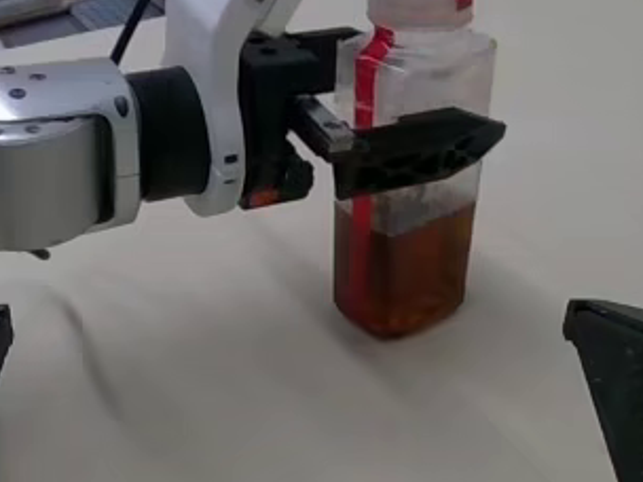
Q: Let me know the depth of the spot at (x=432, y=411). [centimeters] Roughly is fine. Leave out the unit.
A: 35
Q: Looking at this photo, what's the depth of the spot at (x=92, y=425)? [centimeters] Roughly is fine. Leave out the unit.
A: 34
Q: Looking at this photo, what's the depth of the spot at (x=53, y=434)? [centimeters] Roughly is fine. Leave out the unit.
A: 33
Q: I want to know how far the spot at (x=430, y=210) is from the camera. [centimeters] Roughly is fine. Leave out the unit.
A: 37
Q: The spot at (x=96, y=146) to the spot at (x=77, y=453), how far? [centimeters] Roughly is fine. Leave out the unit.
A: 13
